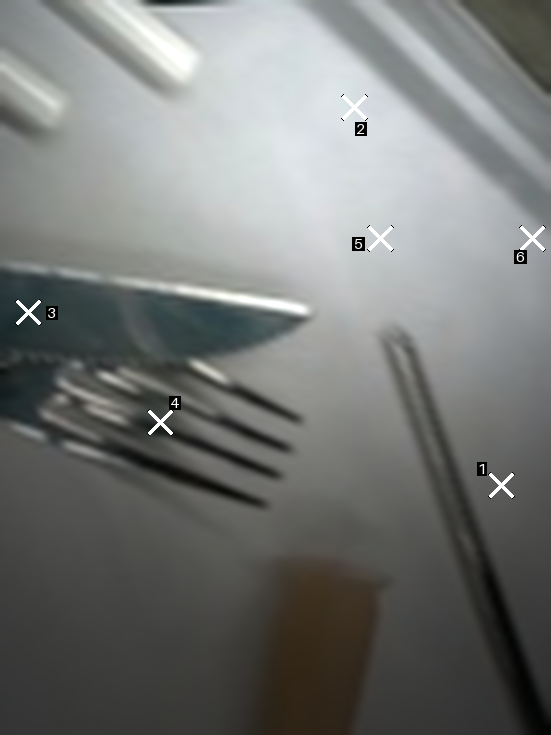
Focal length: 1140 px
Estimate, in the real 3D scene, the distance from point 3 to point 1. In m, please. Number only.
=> 0.117
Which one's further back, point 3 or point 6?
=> point 6
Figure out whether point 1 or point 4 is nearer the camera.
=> point 4
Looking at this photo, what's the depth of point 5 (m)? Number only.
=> 0.233
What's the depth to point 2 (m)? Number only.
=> 0.227
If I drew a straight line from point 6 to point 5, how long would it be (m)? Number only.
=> 0.042
